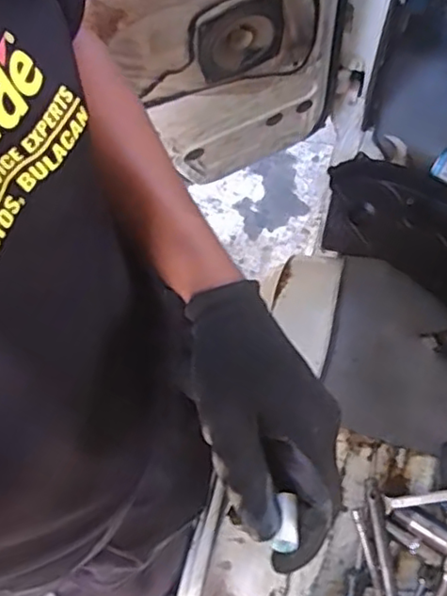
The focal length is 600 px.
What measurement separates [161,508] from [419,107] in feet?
2.875

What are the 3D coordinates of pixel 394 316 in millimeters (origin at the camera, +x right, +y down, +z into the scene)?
(240, 26, 830)

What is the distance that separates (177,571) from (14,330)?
0.540 m

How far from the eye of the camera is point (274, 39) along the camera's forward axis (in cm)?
87.5

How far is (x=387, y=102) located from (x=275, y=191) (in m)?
0.538

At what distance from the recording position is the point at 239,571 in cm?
69.8

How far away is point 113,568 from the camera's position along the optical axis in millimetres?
536

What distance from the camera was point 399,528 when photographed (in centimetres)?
70.1

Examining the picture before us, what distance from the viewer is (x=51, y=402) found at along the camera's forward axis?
1.077ft

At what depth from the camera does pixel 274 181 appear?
1630 millimetres

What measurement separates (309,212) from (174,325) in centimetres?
114.8

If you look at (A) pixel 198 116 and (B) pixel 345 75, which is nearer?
(A) pixel 198 116

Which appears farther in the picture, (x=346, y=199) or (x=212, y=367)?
(x=346, y=199)

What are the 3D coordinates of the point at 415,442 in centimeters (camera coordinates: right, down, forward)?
(24.2, 18.2, 74.1)

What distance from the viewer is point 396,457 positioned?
743mm

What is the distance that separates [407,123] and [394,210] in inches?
6.89

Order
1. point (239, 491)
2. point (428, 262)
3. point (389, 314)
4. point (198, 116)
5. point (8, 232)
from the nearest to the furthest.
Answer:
point (8, 232) < point (239, 491) < point (389, 314) < point (198, 116) < point (428, 262)

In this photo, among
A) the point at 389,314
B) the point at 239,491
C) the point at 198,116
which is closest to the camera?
the point at 239,491

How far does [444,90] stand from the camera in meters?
1.055

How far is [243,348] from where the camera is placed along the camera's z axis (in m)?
0.361

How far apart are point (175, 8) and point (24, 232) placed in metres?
0.569

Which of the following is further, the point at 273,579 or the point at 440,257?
the point at 440,257

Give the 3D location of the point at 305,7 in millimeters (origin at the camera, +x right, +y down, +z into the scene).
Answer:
(114, -402, 838)
